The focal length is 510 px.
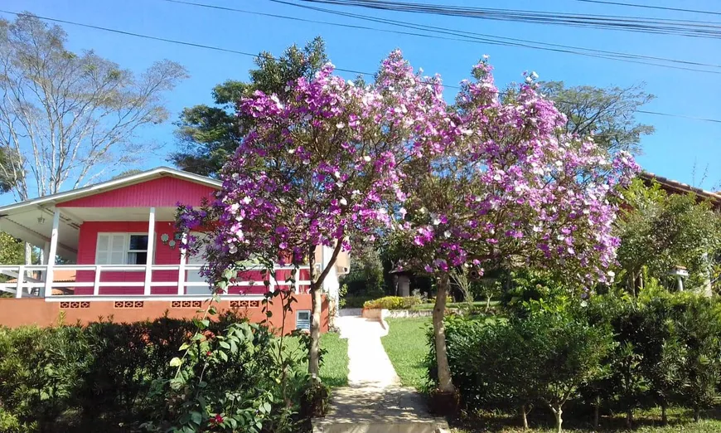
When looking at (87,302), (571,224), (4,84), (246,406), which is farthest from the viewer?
(4,84)

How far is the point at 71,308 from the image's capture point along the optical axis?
13820mm

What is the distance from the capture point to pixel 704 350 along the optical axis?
6246 millimetres

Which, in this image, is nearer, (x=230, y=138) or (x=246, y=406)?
(x=246, y=406)

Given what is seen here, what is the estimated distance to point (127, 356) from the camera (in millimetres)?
5625

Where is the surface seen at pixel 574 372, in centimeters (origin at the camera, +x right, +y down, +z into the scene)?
(238, 174, 570)

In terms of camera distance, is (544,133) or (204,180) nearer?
(544,133)

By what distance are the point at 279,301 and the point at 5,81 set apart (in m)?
23.3

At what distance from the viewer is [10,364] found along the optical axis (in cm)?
534

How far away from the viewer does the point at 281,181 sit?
19.0 feet

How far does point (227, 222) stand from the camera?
5.36 m

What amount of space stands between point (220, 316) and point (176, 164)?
30.8m

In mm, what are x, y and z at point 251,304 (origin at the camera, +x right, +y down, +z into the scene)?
(-2981, 2392, 14016)

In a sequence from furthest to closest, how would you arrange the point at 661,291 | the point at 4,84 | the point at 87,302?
the point at 4,84 → the point at 87,302 → the point at 661,291

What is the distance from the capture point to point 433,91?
6.34m

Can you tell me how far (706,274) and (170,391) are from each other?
9.33 metres

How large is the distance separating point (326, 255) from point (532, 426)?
13261 mm

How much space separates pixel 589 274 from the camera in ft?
19.3

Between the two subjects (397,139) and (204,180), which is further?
(204,180)

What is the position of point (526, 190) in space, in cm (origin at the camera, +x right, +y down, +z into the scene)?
(173, -27, 535)

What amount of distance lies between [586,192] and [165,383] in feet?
15.6

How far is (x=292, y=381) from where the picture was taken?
18.7 ft

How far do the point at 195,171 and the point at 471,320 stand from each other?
29582 millimetres
